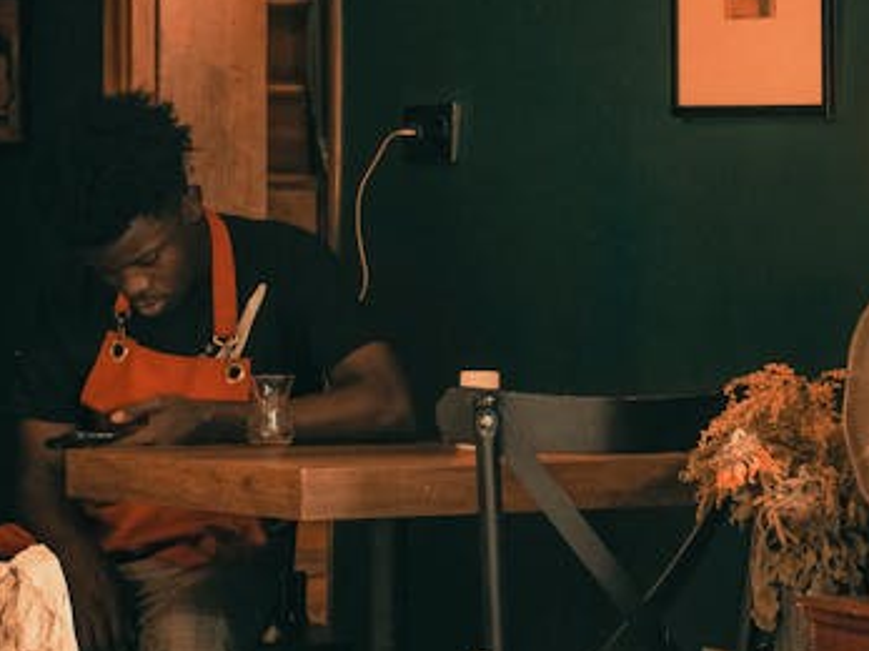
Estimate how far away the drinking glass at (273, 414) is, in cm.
538.3
